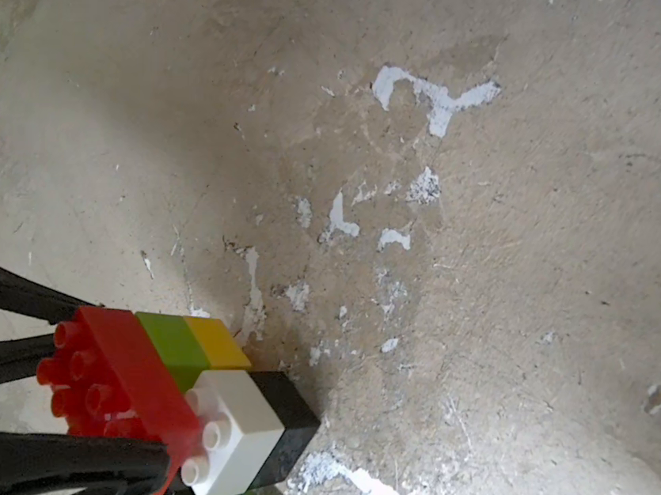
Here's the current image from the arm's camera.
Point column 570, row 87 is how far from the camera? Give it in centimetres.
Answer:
About 17.4 cm from the camera.
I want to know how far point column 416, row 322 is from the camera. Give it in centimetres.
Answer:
I'd say 20.0 cm.
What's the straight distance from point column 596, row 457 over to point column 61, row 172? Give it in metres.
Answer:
About 0.373 m.
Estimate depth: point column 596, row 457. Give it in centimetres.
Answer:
The camera is 14.6 cm from point column 596, row 457.
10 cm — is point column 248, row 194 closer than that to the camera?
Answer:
no
